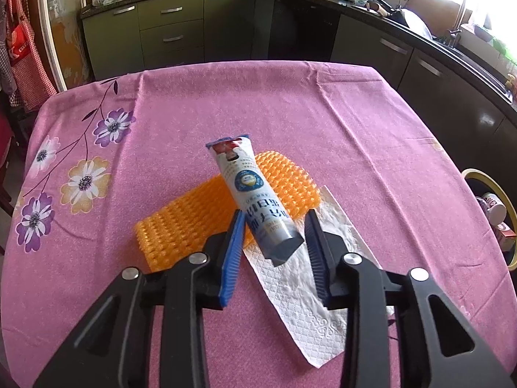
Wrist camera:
[request] Please tell me the depth of the worktop near (349, 126) as seen from the camera.
[reply] 281 millimeters
[request] The tube near (252, 194) width?
[reply] 22 millimeters
